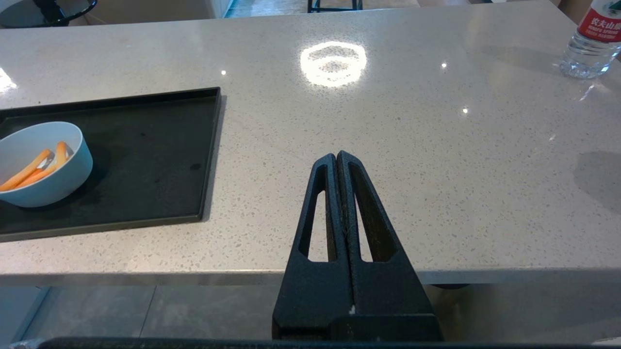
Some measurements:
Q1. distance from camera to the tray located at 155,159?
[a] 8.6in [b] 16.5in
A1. b

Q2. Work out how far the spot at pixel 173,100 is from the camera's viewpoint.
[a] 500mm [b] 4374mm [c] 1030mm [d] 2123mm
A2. a

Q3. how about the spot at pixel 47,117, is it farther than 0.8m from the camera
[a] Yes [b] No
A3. b

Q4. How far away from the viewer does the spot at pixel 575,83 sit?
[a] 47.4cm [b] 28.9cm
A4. a

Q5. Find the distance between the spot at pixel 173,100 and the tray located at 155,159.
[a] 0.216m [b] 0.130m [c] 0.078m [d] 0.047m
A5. b

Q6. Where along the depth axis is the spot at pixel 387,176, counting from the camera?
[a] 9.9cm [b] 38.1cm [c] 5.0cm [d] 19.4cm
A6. b

